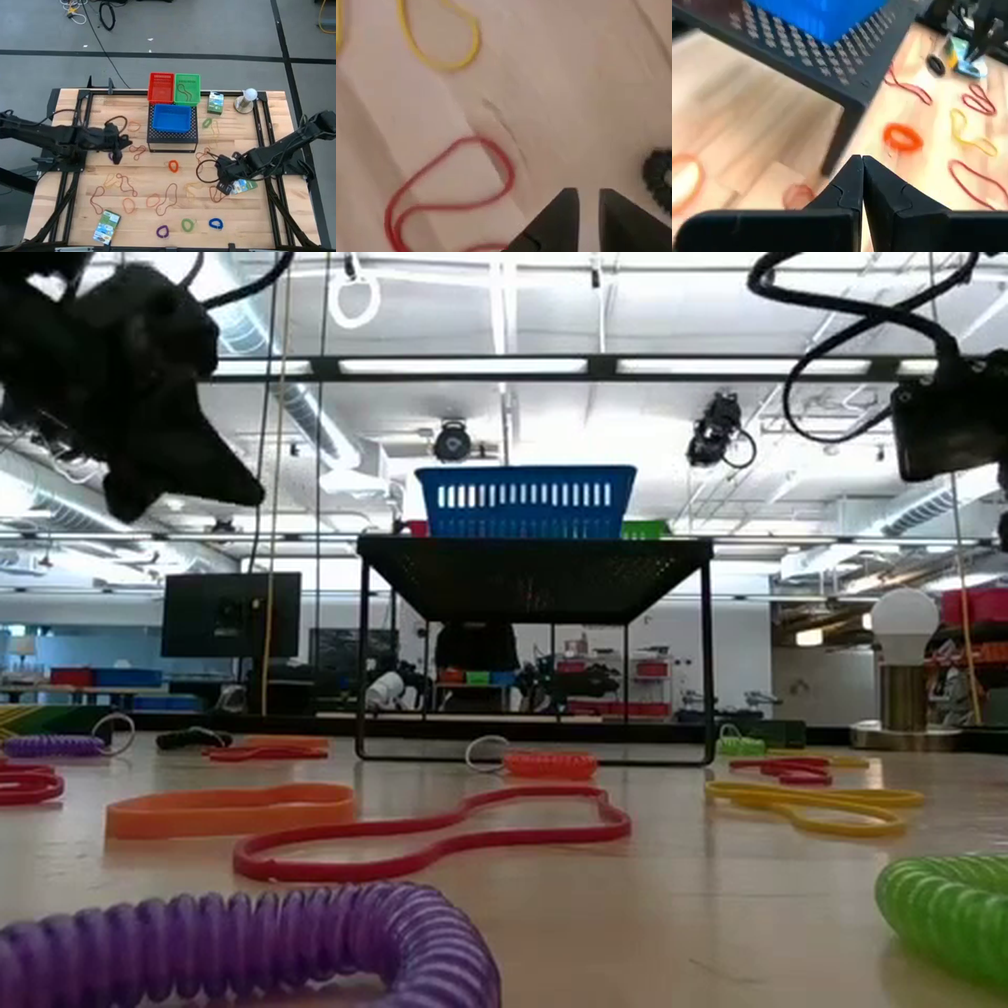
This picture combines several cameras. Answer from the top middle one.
- What's the z-distance of the spot at (351, 192) from the camera, in cm?
- Approx. 19.0 cm.
- How do the spot at (337, 135) and the spot at (639, 43) compare, which is closer to the camera?
- The spot at (639, 43).
- Report the depth value at the spot at (380, 99). [cm]
- Approx. 18.3 cm.
- Compute the depth of the spot at (415, 67) in camera coordinates. [cm]
- Approx. 17.7 cm.
- I'm checking: the spot at (667, 15) further than 20 cm from the camera? (yes/no)
- No.
